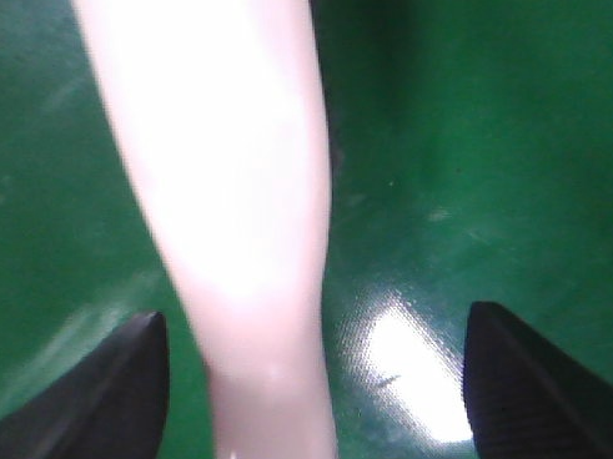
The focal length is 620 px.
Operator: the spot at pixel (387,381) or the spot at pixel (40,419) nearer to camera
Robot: spot at pixel (40,419)
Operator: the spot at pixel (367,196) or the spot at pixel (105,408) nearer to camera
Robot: spot at pixel (105,408)
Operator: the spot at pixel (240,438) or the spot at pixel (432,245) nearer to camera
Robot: spot at pixel (240,438)
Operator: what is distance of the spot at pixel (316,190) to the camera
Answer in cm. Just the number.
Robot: 11.9
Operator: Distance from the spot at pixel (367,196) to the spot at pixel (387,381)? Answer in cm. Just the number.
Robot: 6.2
